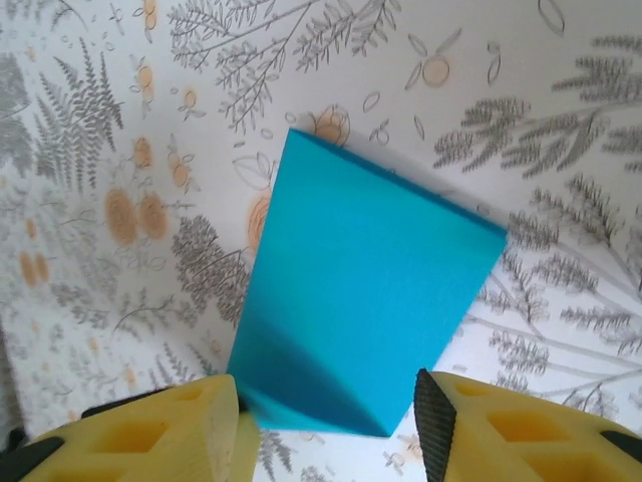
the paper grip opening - 0.094 metres
